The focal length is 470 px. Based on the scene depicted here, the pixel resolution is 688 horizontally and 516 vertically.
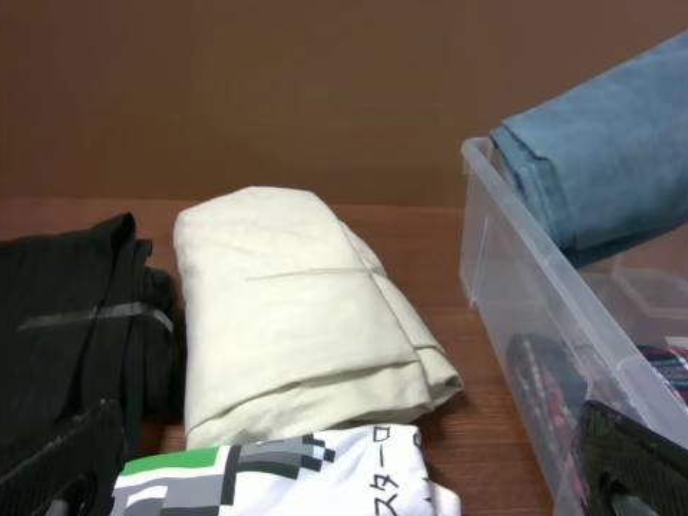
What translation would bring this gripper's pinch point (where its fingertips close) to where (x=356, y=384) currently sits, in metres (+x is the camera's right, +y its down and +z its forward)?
(0.007, 0.045, 0.195)

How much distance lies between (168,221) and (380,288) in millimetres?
297

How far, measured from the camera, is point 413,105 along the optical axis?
1.852ft

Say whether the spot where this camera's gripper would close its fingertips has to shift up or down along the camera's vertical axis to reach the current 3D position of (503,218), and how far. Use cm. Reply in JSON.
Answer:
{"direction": "up", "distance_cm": 6.1}

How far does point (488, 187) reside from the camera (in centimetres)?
33.7

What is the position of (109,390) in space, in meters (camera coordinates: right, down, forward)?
(-0.138, 0.078, 0.274)

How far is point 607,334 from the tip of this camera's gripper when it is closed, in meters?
0.150

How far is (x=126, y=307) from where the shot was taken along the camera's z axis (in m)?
0.326

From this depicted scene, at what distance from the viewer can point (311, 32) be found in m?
0.516

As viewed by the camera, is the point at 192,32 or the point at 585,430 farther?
the point at 192,32

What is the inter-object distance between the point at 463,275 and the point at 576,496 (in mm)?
244

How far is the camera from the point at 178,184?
0.601m

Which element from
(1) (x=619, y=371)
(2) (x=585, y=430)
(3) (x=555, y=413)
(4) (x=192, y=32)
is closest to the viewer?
(2) (x=585, y=430)

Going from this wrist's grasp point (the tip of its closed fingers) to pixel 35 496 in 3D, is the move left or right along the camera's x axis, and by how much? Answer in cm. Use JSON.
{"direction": "left", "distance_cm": 4.8}

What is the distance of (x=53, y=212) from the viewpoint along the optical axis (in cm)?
56.0

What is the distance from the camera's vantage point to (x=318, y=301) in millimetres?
355

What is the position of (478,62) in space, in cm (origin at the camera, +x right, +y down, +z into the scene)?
(15.8, -23.0, 54.2)

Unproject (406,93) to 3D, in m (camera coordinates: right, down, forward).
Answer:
(0.075, -0.197, 0.557)

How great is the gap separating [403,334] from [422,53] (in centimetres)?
35.5

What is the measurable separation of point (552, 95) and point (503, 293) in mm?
344

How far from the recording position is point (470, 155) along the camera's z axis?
39.2 centimetres

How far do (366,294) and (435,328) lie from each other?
0.077m

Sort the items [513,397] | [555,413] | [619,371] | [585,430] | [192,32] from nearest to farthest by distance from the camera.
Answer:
[585,430] < [619,371] < [555,413] < [513,397] < [192,32]

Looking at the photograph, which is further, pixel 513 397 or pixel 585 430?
pixel 513 397

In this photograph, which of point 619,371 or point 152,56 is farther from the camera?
point 152,56

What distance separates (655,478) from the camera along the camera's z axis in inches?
2.74

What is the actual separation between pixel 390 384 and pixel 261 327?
0.324 feet
